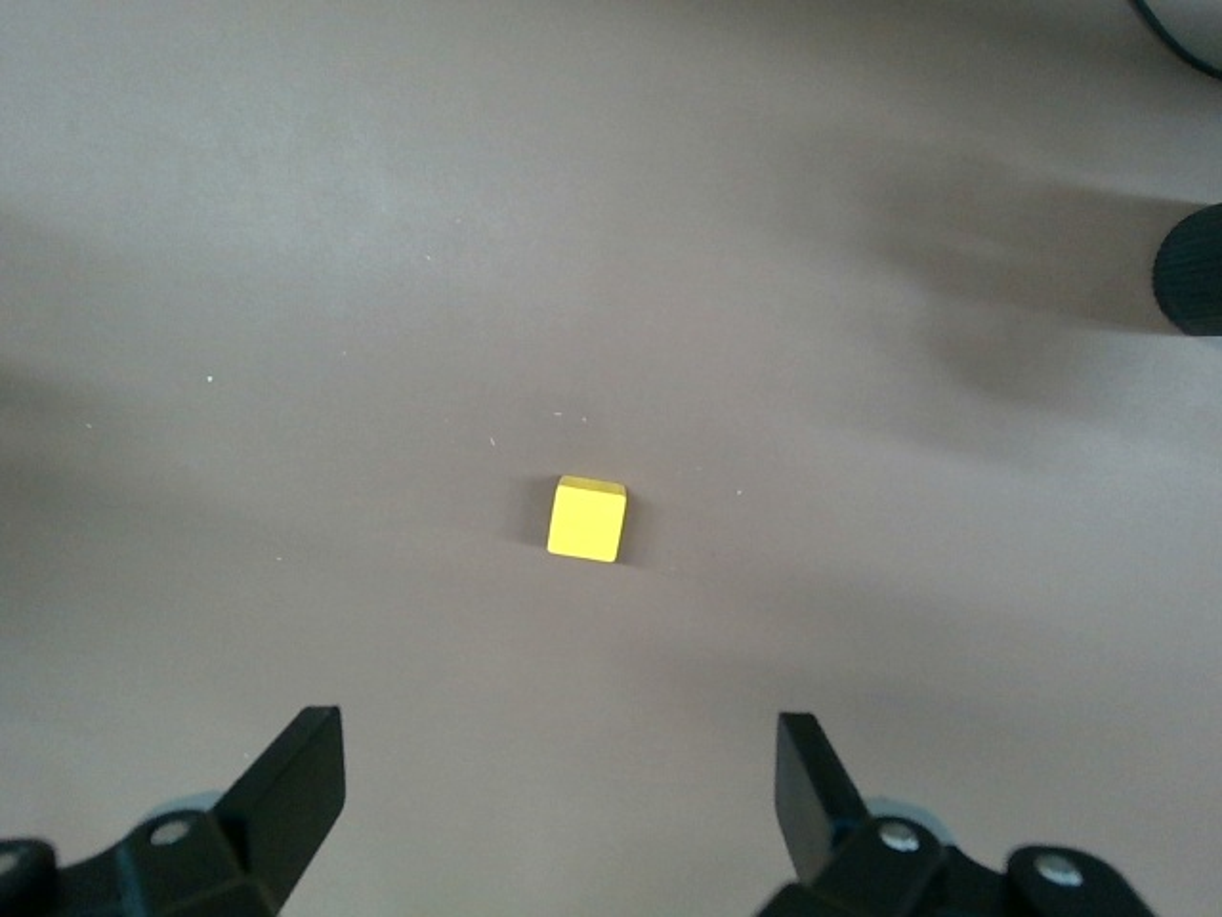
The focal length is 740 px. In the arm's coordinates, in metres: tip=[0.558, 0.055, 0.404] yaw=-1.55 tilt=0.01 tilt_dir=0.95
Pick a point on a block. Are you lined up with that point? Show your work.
Block: pixel (587, 520)
Where the gripper would land: (601, 489)
Gap right in the picture ≈ -0.010 m
Gap up in the picture ≈ -0.021 m
Picture right, in the arm's axes = (cos(yaw), sin(yaw)) = (cos(-1.55), sin(-1.55)) = (0.021, -1.000)
Picture up, in the arm's axes = (-sin(yaw), cos(yaw)) = (1.000, 0.021)
Move = gap right · picture right + gap up · picture up = -0.010 · (0.021, -1.000) + (-0.021) · (1.000, 0.021) = (-0.021, 0.010) m
Goal = tip + move = (0.558, 0.055) + (-0.021, 0.010) = (0.537, 0.065) m
Length of the move = √((-0.021)² + 0.010²) = 0.023 m
Lined up (within 0.02 m)? 0.023 ≥ 0.02, so no
